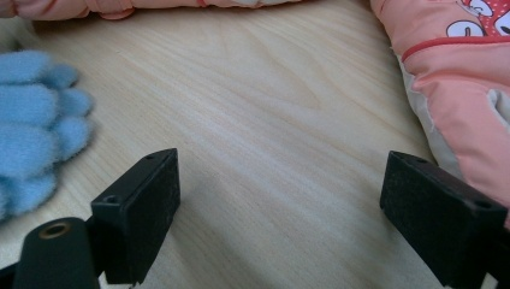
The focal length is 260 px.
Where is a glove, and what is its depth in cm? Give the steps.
Position in the image: (45, 107)
Edge pixels: (45, 54), (45, 199)
Span in pixels = 199 - 54 = 145 px
Actual span: about 6.3 cm
Distance from the camera = focal length * actual span / span in pixels = 260 * 6.3 / 145 = 11.3 cm
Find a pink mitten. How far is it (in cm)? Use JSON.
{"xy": [446, 33], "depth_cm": 10.4}
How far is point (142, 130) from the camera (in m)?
0.119
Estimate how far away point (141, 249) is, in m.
0.063
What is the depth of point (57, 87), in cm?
12.5
